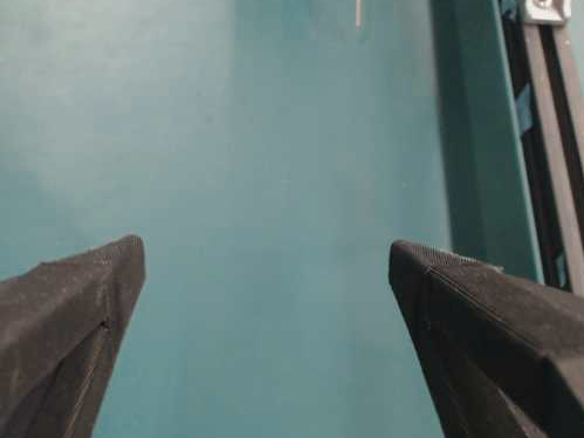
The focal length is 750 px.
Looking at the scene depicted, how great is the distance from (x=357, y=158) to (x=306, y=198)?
31mm

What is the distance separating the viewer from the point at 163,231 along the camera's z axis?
0.952 feet

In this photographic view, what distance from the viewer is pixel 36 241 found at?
281mm

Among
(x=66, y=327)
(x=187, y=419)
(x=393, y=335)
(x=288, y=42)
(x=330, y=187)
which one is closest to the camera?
(x=66, y=327)

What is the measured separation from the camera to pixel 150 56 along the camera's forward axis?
1.095ft

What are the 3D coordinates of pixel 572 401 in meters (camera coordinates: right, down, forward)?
(0.034, 0.022, 0.092)

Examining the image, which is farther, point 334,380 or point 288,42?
point 288,42

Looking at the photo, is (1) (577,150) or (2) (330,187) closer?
(1) (577,150)

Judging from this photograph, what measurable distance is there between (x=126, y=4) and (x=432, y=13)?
147mm

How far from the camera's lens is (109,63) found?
12.96 inches

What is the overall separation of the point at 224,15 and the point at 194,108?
0.058 m

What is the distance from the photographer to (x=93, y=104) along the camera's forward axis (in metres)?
0.317

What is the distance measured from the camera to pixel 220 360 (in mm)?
267

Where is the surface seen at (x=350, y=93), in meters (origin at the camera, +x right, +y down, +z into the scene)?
(0.026, -0.056, 0.335)

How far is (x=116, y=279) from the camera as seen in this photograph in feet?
0.470

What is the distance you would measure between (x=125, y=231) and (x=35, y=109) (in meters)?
0.072

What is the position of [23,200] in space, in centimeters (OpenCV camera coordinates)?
(-10.6, -0.7, 28.9)

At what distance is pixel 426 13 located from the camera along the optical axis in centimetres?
36.6

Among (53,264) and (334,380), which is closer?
(53,264)

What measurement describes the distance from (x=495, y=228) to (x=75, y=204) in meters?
0.169

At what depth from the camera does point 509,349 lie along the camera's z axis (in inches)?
4.29

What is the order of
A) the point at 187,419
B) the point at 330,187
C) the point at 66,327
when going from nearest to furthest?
the point at 66,327
the point at 187,419
the point at 330,187

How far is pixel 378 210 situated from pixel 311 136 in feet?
0.146
